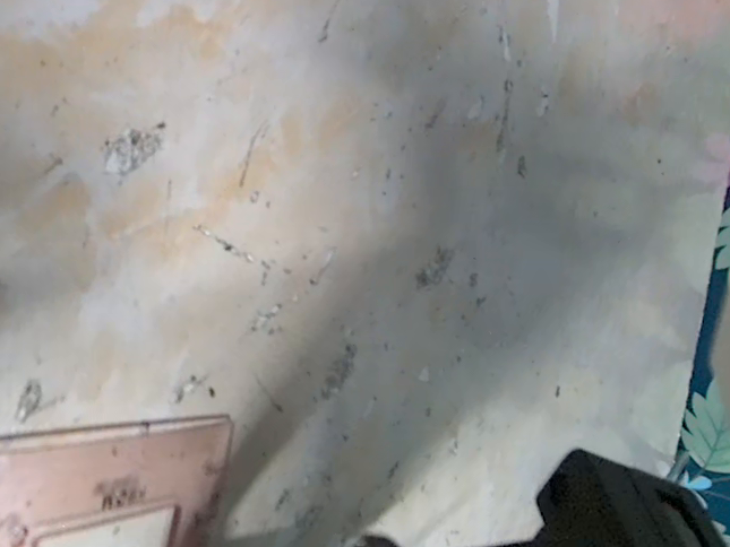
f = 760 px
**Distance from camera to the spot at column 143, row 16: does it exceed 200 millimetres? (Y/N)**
N

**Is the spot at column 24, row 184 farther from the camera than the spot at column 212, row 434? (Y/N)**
N

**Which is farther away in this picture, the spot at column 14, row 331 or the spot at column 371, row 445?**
spot at column 371, row 445

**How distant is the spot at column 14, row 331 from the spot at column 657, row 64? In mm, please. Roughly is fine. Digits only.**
355

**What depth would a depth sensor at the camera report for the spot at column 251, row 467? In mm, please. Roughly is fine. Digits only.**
173

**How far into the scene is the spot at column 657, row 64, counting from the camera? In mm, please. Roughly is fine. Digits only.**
398

